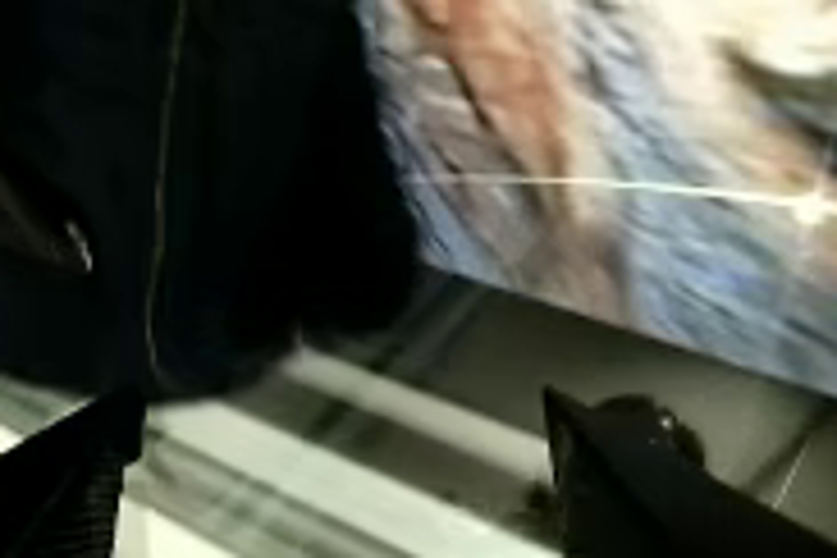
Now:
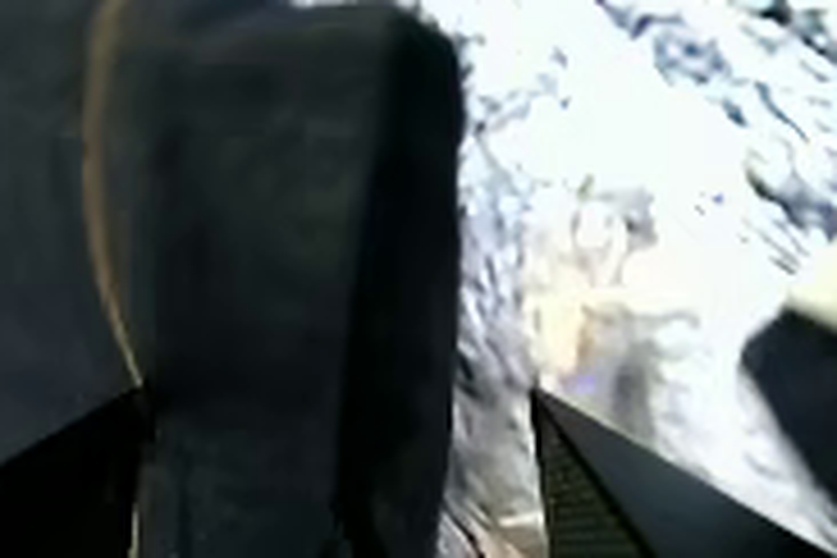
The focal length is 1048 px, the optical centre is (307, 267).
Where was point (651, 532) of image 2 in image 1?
on the gripper
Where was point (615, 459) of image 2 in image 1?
on the gripper
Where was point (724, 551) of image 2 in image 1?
on the gripper
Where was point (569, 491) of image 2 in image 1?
on the gripper
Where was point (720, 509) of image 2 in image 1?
on the gripper
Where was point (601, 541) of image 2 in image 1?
on the gripper
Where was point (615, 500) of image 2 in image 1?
on the gripper
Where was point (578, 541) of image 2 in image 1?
on the gripper
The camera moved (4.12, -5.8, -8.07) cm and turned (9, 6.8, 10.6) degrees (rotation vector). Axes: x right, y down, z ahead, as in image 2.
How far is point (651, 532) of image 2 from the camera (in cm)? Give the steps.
Same point in image 1: it moves with the camera, so can't triangulate
Depth: about 11.7 cm
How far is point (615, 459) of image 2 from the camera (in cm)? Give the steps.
Same point in image 1: it moves with the camera, so can't triangulate
Depth: about 13.6 cm
